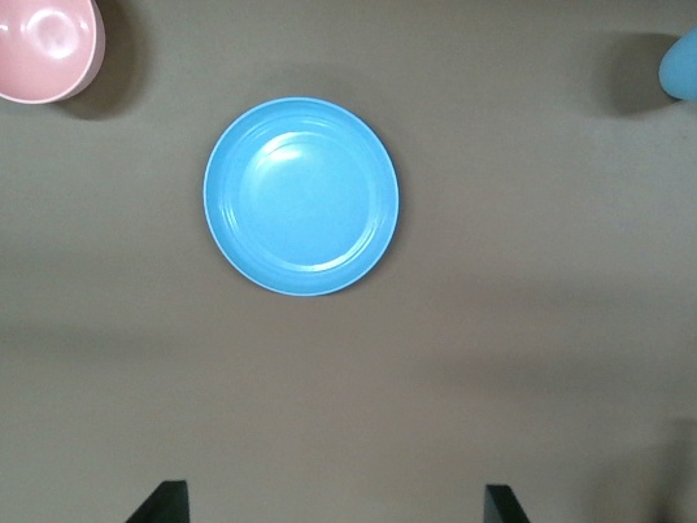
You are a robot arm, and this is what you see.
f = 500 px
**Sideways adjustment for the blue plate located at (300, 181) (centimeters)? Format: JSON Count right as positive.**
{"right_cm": -6}

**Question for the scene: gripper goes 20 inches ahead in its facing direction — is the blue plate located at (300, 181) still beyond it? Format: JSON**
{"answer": false}

